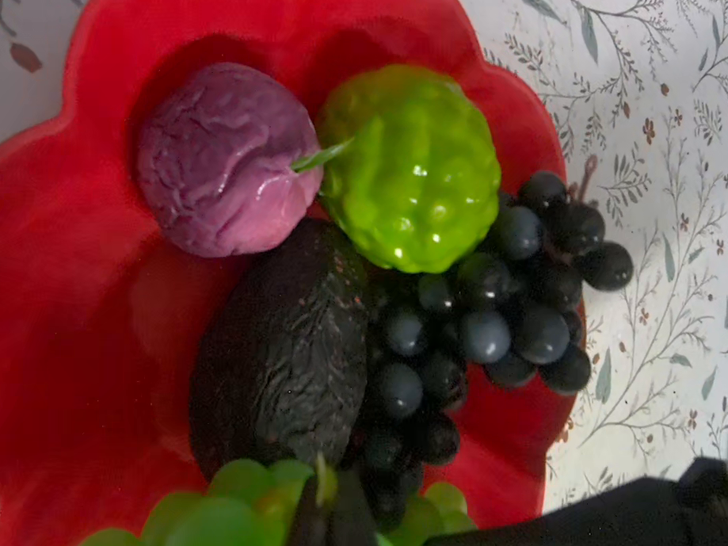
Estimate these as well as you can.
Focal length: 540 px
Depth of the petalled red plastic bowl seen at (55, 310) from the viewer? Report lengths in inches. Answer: That's 6.2 in.
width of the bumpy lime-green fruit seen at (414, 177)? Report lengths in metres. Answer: Somewhere near 0.056 m.
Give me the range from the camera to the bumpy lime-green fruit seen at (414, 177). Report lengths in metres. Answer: About 0.164 m.
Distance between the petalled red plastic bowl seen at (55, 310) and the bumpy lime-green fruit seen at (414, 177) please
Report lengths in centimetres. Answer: Approximately 11.3 cm.
